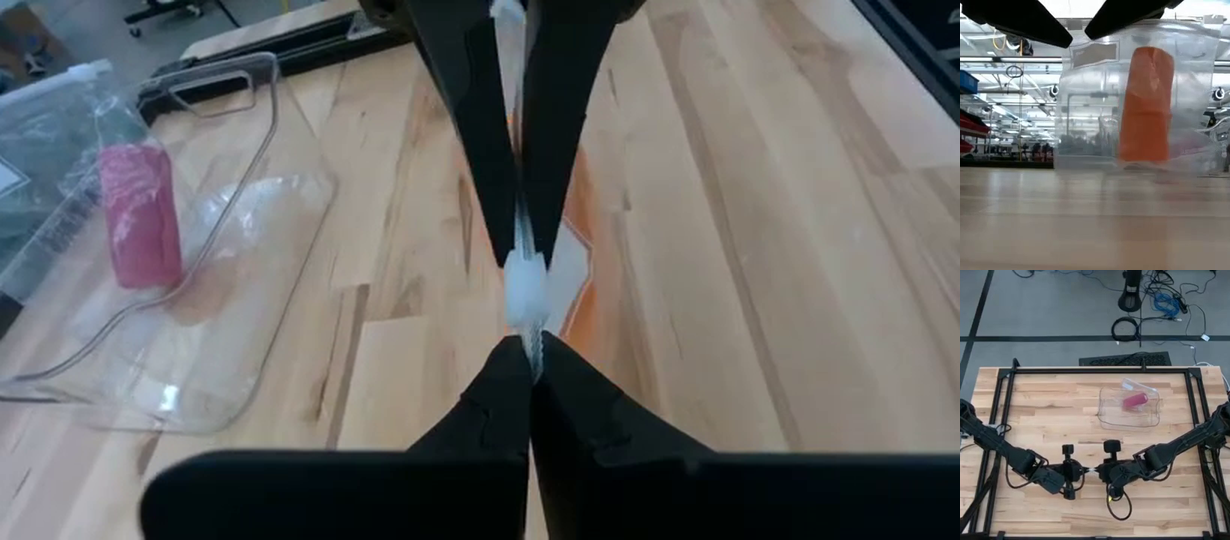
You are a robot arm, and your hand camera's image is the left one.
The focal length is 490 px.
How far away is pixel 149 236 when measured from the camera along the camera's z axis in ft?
1.241

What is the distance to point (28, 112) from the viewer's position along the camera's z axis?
333 mm

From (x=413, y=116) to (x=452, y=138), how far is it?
0.205 ft

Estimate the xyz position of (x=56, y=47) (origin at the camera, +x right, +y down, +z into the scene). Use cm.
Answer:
(-345.2, -183.7, 389.1)

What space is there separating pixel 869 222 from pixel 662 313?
0.123 metres

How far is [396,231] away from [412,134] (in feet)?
0.384

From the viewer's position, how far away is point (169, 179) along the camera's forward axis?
1.310ft

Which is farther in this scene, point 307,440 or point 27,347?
point 27,347

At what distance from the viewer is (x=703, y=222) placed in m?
0.295

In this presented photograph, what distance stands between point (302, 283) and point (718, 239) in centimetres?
28.7

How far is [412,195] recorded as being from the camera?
0.389 metres

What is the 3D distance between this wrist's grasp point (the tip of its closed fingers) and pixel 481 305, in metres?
0.198

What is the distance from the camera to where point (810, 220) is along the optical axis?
0.274 meters

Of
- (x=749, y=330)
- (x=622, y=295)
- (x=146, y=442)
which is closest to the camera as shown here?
(x=749, y=330)

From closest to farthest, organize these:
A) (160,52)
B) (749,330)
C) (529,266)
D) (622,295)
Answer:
(529,266) < (749,330) < (622,295) < (160,52)

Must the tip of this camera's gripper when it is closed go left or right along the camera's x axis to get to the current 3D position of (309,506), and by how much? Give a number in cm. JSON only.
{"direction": "left", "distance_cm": 2.3}

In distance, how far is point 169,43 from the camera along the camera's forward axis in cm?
332.7

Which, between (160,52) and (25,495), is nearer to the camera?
(25,495)

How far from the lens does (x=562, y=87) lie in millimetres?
102

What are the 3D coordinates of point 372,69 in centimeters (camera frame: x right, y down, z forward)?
(-12.1, -22.4, 52.9)

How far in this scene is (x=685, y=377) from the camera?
9.62 inches

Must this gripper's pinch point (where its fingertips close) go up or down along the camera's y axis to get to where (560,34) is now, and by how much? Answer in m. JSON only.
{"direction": "up", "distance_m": 0.068}

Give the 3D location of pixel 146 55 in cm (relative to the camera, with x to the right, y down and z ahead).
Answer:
(-229.7, -149.7, 327.1)

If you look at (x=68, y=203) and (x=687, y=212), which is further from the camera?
(x=68, y=203)

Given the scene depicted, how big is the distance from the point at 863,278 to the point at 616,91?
8.86 inches

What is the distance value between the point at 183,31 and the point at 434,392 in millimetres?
4137

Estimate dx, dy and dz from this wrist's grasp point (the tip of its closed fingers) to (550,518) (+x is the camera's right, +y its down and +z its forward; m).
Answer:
(0.001, 0.022, -0.027)
